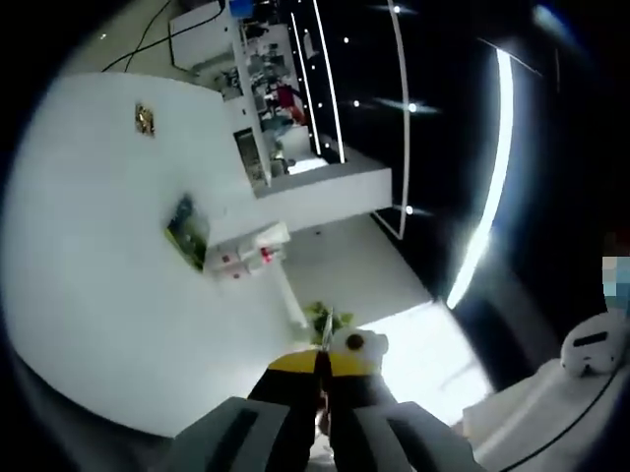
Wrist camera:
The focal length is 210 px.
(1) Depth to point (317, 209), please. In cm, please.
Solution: about 302 cm
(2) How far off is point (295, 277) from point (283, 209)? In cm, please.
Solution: about 107 cm
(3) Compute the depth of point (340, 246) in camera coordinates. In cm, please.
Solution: about 362 cm
